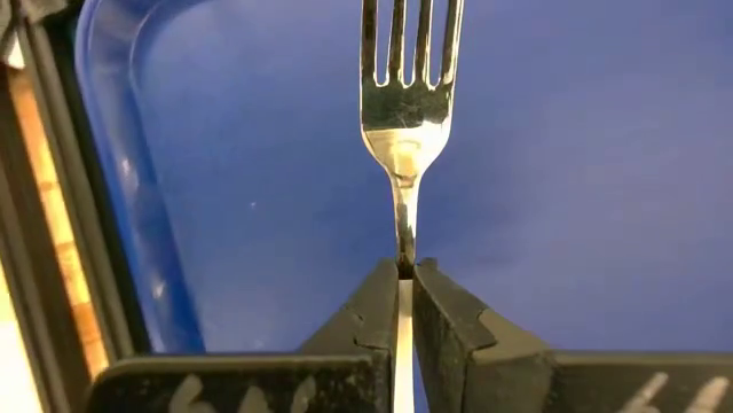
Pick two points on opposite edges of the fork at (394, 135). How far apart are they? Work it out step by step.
Physical span ≈ 2.3 cm
Edges: (362, 133), (447, 140)
Apparent span = sqrt((447 - 362)^2 + (140 - 133)^2) = 85 px
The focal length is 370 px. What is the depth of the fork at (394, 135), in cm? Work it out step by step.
Distance = focal length * physical span / apparent span = 370 * 2.3 / 85 = 10.0 cm
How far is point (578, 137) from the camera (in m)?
0.209
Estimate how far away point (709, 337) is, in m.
0.206
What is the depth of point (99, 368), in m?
0.252
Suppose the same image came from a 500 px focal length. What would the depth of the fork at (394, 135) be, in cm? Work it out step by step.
Distance = focal length * physical span / apparent span = 500 * 2.3 / 85 = 13.5 cm
